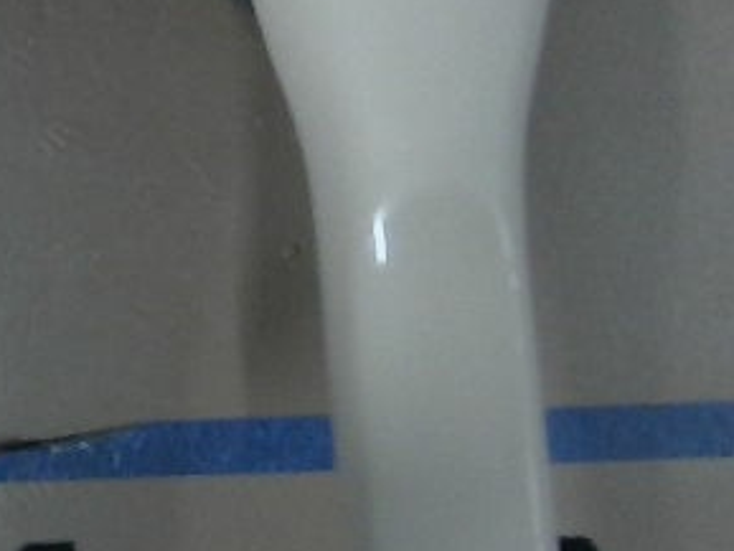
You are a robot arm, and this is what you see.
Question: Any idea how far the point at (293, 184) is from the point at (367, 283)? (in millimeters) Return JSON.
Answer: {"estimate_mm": 58}

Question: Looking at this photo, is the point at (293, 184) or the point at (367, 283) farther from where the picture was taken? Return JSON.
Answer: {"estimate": "point at (293, 184)"}

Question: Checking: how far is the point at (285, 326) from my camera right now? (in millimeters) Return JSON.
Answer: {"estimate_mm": 191}

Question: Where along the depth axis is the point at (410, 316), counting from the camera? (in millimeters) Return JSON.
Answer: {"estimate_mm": 129}

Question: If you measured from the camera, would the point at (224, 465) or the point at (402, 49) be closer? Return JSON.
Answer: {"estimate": "point at (402, 49)"}

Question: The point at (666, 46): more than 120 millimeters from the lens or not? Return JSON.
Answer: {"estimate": true}

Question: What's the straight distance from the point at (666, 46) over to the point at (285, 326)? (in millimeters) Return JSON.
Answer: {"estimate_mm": 74}

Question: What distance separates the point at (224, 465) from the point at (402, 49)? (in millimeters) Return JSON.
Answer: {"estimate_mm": 95}

